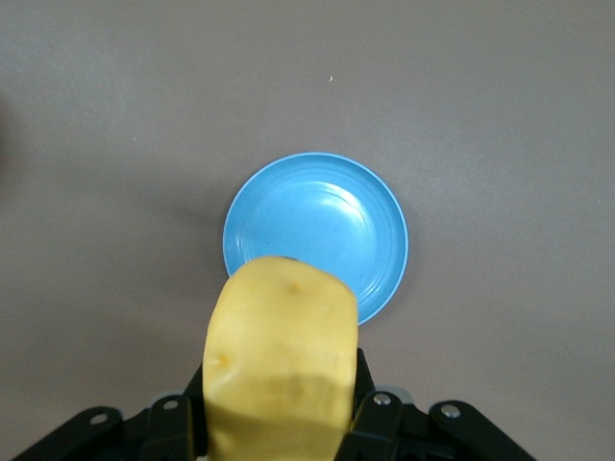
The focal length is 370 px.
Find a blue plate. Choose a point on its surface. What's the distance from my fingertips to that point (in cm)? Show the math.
Where the fingertips would meet: at (285, 367), depth ≈ 16.4 cm
Blue plate: at (317, 208), depth ≈ 39.0 cm
Ahead = object depth - fingertip depth = 39.0 - 16.4 = 22.6 cm
Right of the fingertips ≈ 1.9 cm
Down from the fingertips ≈ -8.4 cm
Total distance = sqrt(ahead^2 + right^2 + down^2) = sqrt(22.6^2 + 1.9^2 + (-8.4)^2) = 24.2 cm
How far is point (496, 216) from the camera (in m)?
0.383
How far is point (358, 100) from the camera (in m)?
0.381
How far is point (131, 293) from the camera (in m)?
0.416
